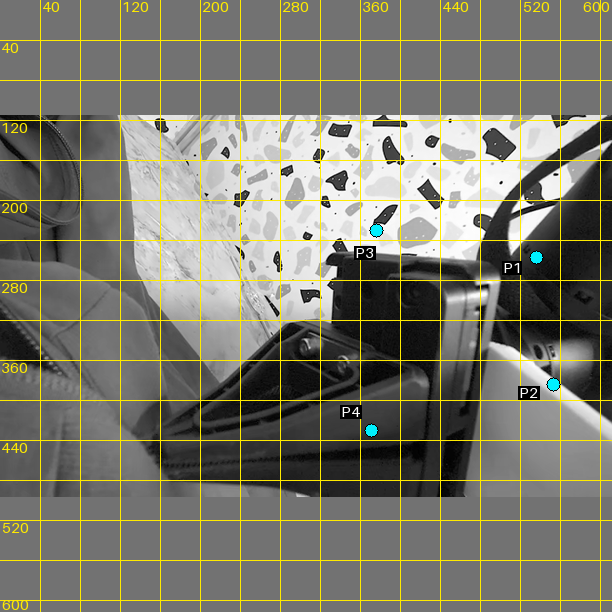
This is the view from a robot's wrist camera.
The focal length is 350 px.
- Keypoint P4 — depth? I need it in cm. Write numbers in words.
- Eleven centimetres
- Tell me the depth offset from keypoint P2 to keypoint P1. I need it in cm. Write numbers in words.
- Six centimetres
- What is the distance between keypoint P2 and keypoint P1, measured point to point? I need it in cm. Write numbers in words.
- Eight centimetres
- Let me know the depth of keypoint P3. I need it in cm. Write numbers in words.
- Seventy-seven centimetres
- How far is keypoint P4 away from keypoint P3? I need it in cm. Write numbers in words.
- Seventy centimetres
